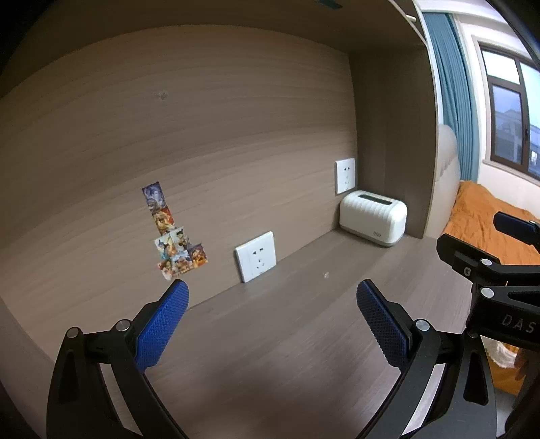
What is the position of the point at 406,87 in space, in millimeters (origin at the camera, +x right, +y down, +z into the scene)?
(323, -327, 326)

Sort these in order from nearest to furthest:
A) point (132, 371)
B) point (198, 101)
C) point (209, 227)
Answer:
point (132, 371) → point (198, 101) → point (209, 227)

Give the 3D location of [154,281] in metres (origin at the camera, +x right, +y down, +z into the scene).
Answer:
(-0.196, 0.094, 0.306)

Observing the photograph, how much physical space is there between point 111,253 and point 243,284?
0.262 meters

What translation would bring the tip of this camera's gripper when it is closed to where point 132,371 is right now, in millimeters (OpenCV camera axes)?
(-44, 12, -87)

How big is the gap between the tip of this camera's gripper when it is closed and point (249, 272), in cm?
29.1

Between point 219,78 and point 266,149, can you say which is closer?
point 219,78

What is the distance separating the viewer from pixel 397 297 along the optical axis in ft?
1.034

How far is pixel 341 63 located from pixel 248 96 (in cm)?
31.3

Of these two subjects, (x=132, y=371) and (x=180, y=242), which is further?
(x=180, y=242)

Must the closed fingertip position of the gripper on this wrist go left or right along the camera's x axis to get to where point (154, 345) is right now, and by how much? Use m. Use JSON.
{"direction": "left", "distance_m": 0.049}

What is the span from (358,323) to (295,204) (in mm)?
270

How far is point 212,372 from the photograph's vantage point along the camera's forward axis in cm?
24.2

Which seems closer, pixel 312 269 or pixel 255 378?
pixel 255 378

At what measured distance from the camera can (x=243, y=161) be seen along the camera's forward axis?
33.7 cm

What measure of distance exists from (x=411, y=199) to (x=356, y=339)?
0.380 metres

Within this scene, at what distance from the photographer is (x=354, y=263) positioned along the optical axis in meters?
0.423

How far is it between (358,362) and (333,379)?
45 millimetres

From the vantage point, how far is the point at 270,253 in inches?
16.94

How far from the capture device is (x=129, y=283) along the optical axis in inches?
10.91

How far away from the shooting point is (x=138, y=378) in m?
0.041

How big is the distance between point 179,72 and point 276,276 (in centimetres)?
41.6

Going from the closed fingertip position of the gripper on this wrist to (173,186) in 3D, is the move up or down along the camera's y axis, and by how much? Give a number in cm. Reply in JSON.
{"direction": "up", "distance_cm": 9.4}

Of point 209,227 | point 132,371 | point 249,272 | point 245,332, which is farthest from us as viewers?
point 249,272

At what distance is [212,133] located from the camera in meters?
0.290

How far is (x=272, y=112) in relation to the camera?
33.7cm

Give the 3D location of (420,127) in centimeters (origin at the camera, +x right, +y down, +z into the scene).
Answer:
(35.2, -23.0, 34.8)
